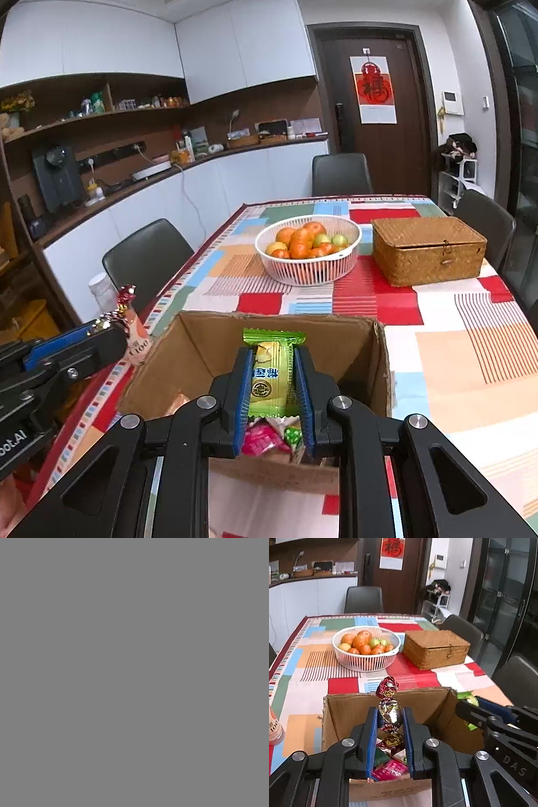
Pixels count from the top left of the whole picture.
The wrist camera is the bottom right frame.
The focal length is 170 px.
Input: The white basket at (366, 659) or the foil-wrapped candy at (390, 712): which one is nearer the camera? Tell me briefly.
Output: The foil-wrapped candy.
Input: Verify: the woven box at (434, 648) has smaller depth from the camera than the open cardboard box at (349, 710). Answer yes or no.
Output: No
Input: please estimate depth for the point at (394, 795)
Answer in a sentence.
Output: It's roughly 9 in from the lens.
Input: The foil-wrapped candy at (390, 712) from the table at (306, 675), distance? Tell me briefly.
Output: Approximately 19 in.
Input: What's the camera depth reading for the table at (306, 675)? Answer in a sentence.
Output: The camera is 19 in from the table at (306, 675).
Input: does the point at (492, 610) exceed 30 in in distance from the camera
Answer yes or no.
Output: Yes
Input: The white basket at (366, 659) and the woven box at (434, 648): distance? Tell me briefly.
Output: About 9 in.
